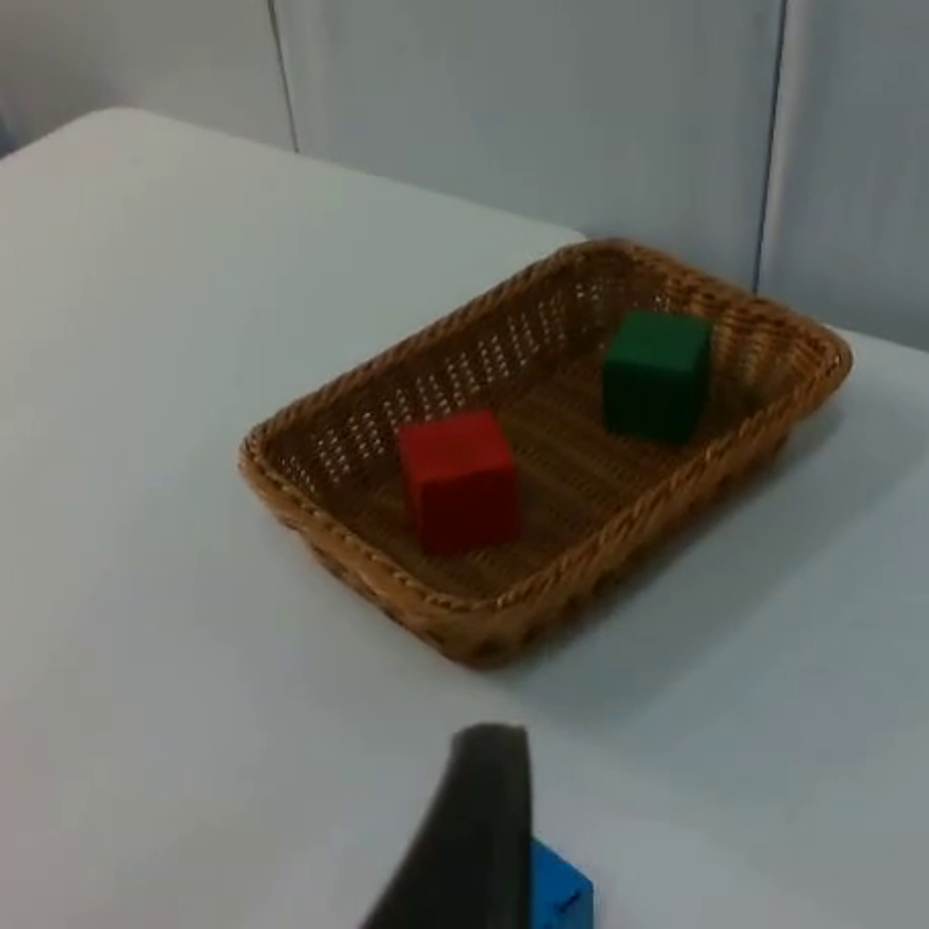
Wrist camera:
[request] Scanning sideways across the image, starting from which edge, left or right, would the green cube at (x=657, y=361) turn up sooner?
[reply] right
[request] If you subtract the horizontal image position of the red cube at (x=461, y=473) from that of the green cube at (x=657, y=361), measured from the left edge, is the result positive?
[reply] yes
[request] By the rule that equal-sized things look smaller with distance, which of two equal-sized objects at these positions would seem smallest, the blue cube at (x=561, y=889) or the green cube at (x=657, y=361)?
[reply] the green cube
